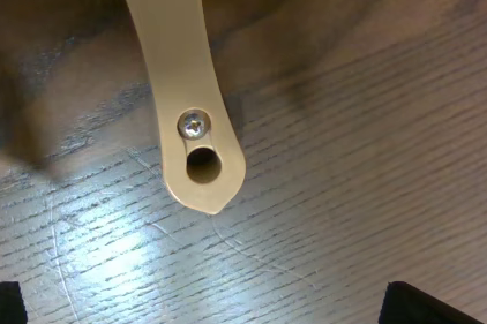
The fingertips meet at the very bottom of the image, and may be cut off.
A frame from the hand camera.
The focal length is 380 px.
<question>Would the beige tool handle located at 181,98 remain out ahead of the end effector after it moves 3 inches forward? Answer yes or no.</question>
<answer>no</answer>
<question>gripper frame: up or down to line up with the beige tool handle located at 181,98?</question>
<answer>up</answer>
